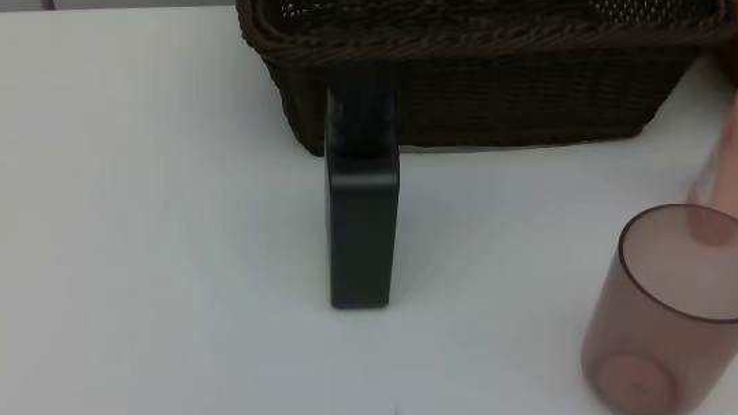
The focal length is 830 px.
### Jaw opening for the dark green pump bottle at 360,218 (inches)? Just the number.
1.3

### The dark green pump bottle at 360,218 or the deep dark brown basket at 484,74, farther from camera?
deep dark brown basket

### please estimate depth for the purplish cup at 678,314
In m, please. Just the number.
0.351

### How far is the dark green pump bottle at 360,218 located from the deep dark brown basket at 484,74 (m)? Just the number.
0.142

